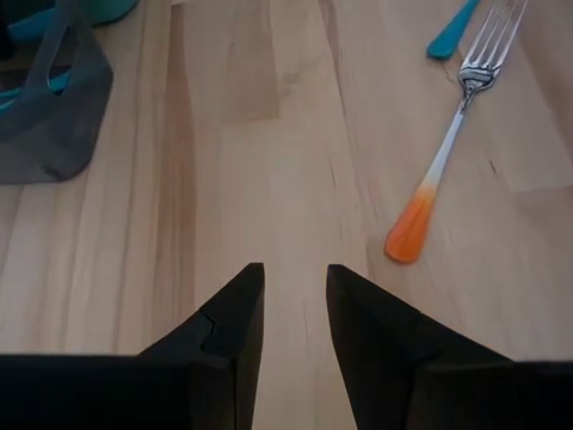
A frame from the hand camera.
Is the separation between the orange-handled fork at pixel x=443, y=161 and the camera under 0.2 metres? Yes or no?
no
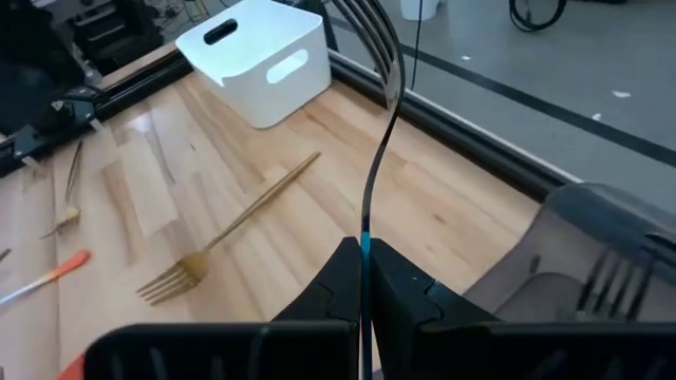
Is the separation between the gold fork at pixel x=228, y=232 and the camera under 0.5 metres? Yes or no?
yes
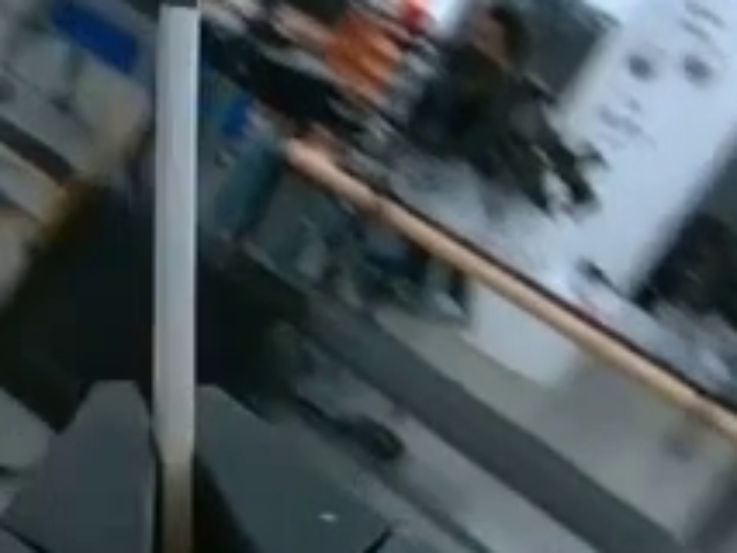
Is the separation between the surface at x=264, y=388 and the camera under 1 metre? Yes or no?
no
